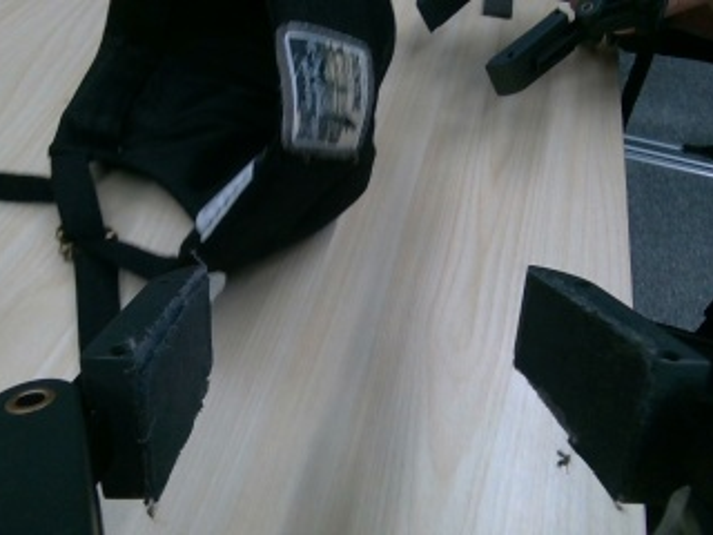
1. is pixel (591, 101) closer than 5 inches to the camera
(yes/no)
No
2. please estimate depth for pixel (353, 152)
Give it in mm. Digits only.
144
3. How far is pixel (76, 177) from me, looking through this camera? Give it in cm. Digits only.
21.2
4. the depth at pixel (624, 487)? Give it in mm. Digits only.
75
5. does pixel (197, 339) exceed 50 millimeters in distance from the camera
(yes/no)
Yes
